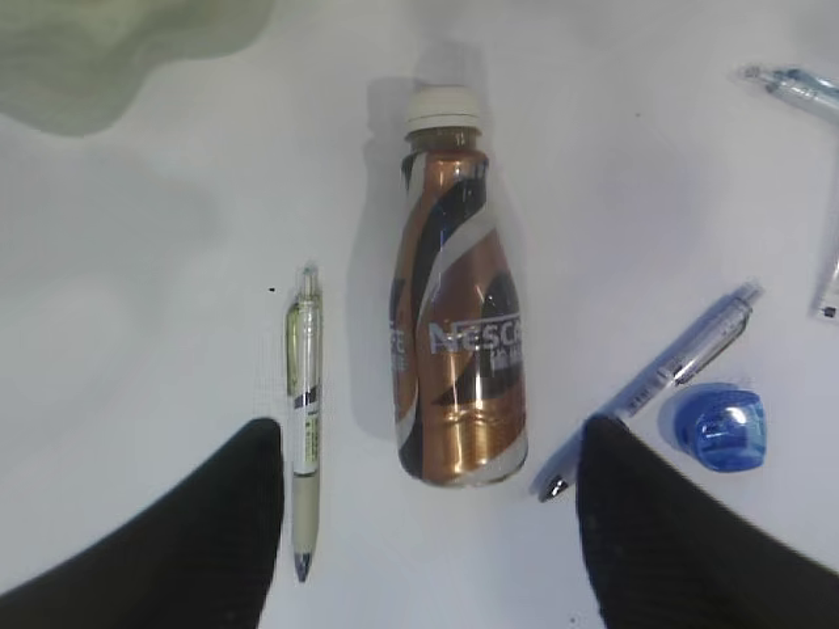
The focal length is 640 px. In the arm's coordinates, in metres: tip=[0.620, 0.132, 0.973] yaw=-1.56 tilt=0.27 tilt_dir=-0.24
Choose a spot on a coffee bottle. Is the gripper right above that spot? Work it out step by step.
Coffee bottle: pixel (456, 354)
Where the gripper would land: (403, 334)
Error right in the image ≈ 0.021 m
Error up in the image ≈ -0.006 m
Image right, in the arm's axes = (cos(yaw), sin(yaw)) = (cos(-1.56), sin(-1.56)) = (0.011, -1.000)
Image up, in the arm's axes = (-sin(yaw), cos(yaw)) = (1.000, 0.011)
Move = error right * image right + error up * image up = 0.021 * (0.011, -1.000) + (-0.006) * (1.000, 0.011) = (-0.006, -0.021) m
New position = tip + move = (0.620, 0.132) + (-0.006, -0.021) = (0.614, 0.111) m
Length of the move = sqrt((-0.006)^2 + (-0.021)^2) = 0.022 m
Lined up (within 0.02 m)? 0.022 >= 0.02, so no
